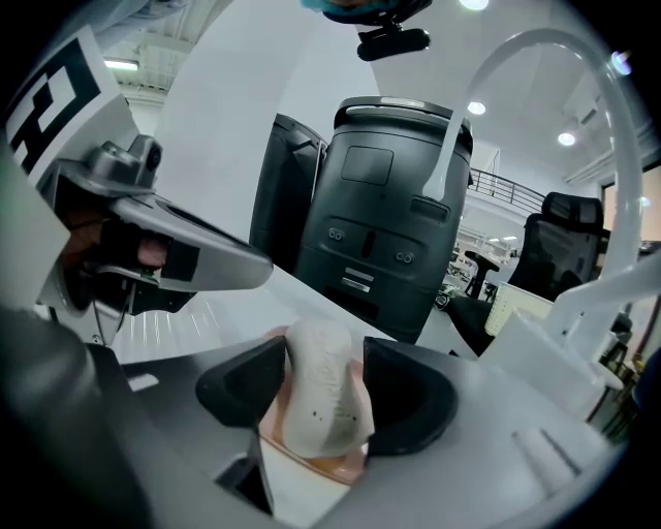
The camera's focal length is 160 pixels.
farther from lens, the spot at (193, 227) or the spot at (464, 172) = spot at (464, 172)
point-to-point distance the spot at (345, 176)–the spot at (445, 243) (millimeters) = 382
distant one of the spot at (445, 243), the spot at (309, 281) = spot at (309, 281)
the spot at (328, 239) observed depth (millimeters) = 530
